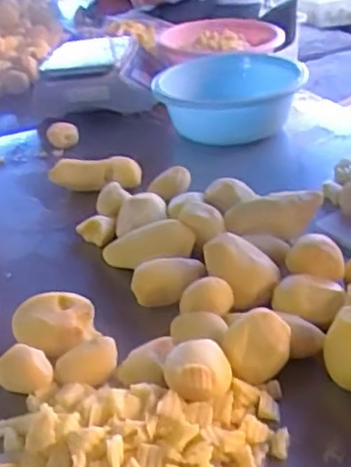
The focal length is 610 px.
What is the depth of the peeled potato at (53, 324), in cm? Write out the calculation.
Opposite edges: (11, 324), (94, 324)
Real span ≈ 9.2 cm
Apparent span = 94 - 11 = 83 px
Depth = focal length × real span / apparent span = 610 × 9.2 / 83 = 67.6 cm
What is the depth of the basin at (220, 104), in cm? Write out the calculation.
Opposite edges: (150, 83), (306, 82)
Real span ≈ 28.9 cm
Apparent span = √((306 - 150)² + (83 - 82)²) = 156 px
Depth = focal length × real span / apparent span = 610 × 28.9 / 156 = 113.0 cm
